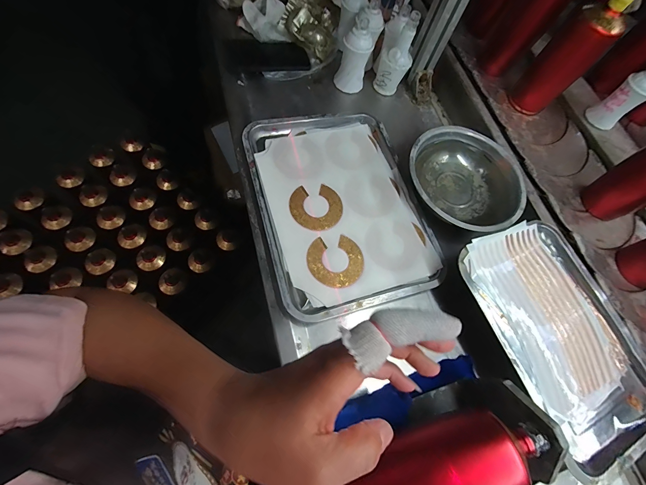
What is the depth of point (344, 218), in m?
0.46
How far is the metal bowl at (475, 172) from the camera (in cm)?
50.4
